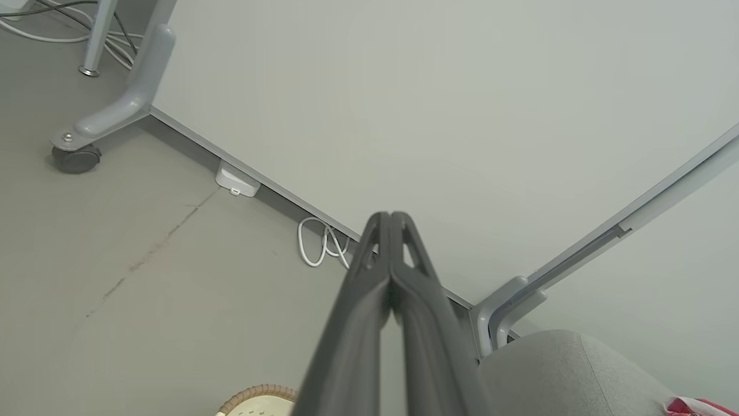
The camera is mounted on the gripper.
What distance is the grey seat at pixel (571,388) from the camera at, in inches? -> 21.0
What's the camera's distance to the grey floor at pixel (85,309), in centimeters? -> 50.6
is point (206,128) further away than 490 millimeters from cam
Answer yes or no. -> Yes
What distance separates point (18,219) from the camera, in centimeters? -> 52.8
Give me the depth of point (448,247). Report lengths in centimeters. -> 85.5
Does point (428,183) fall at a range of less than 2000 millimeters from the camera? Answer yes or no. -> Yes
